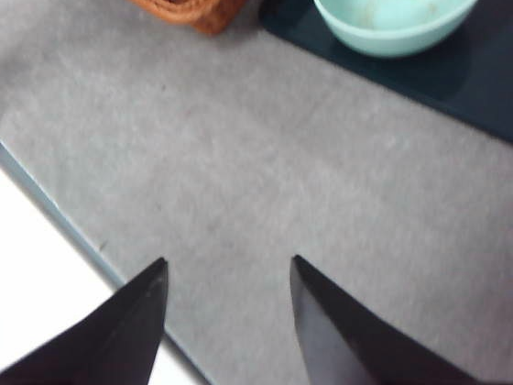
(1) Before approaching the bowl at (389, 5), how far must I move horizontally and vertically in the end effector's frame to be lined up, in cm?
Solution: You'd move 13.5 centimetres right and 7.6 centimetres up.
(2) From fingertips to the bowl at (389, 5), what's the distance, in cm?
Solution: The gap is 31.0 centimetres.
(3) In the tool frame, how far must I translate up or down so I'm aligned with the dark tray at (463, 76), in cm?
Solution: You'd move 2.7 centimetres up.
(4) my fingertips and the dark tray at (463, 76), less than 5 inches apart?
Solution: no
